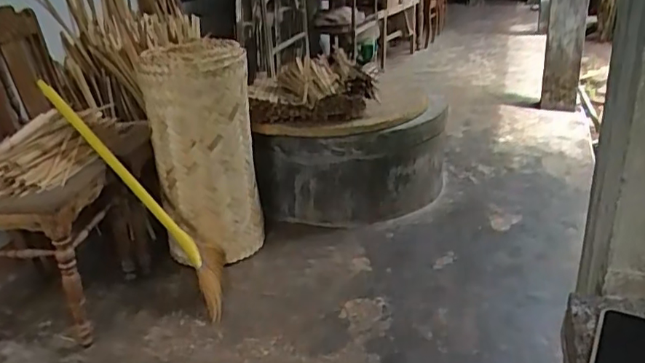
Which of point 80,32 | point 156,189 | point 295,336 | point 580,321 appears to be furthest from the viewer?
point 80,32

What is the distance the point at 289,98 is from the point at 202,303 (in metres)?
0.806

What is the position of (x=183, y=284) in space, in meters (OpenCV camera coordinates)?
(-0.458, 0.338, 1.786)

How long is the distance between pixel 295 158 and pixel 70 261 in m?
0.870

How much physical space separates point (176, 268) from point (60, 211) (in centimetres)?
53.6

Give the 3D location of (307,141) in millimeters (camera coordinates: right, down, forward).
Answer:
(-55, -145, 1992)

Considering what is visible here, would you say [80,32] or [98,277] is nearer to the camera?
[98,277]

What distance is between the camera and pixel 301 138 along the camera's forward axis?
6.505 ft

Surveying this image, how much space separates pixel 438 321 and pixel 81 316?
1.007 meters

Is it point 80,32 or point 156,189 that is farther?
point 80,32

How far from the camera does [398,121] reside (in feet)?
6.751

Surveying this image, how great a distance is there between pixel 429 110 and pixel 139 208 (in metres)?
1.180

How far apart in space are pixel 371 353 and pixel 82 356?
31.79 inches

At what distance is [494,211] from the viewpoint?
219.8 centimetres

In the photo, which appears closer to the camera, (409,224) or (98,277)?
(98,277)

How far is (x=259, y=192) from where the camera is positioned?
2139mm

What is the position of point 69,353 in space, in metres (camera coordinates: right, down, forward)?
(-0.705, 0.480, 1.515)

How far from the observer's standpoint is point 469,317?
1.597m

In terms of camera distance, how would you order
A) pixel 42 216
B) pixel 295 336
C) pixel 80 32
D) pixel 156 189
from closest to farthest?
pixel 42 216 < pixel 295 336 < pixel 156 189 < pixel 80 32

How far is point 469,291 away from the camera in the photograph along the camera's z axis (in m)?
1.705

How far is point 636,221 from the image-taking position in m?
0.630

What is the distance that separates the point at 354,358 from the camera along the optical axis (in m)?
1.454

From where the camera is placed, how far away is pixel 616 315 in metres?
0.625
